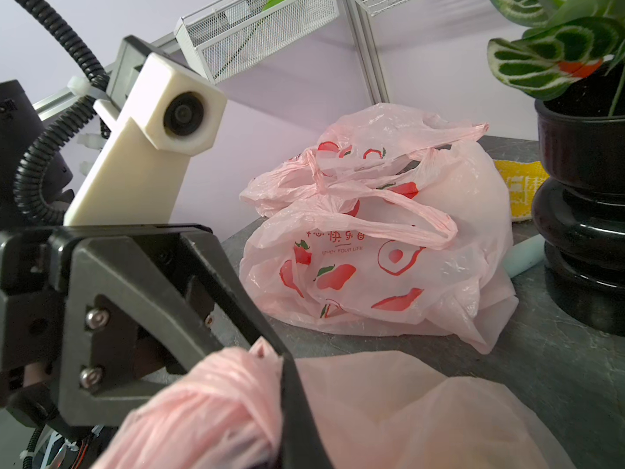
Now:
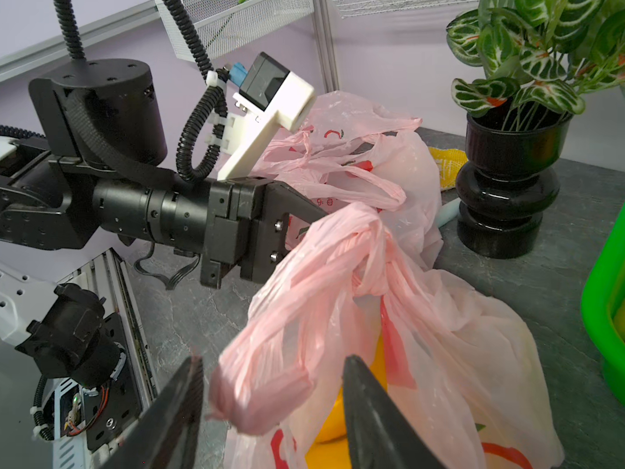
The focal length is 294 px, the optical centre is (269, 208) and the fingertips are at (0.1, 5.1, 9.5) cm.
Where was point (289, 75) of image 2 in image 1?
[148, 59]
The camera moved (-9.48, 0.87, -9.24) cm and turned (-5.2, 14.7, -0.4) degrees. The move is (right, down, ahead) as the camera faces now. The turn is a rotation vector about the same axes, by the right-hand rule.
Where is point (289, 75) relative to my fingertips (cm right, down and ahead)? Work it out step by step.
Same point in image 1: (148, 59)
Lens distortion: small
Corrected for the turn = (148, 59) rotated by (5.2, -14.7, 0.4) degrees = (37, -6)
Disparity in x = 37 - 289 = -252 px
Pixels from centre = 37 - 269 = -232 px
Depth = (focal length * move right - pixels from centre * move ahead) / disparity = (294 * (-9.48) - (-232) * (-9.24)) / (-252) = (-2787.12 - 2143.68) / (-252) = -4930.8 / (-252) = 19.6 cm
Right of the camera ≈ 1.3 cm
Down from the camera ≈ -8.2 cm
From the fingertips = (right, down, depth) - fingertips = (1.3, -8.2, 19.6) - (0.1, 5.1, 9.5) = (1.2, -13.3, 10.1) cm
If I closed now, would that point be between the fingertips? no
